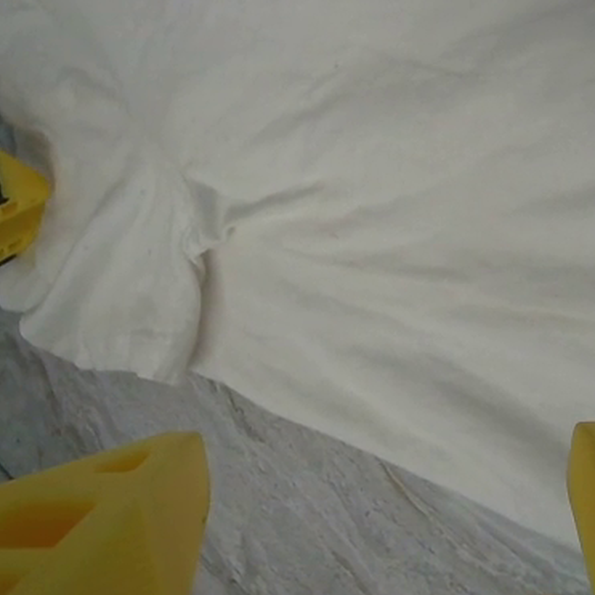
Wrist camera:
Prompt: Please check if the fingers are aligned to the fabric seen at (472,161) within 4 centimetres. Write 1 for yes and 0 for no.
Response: 1

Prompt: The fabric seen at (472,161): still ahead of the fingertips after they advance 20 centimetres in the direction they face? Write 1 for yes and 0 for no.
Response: 0

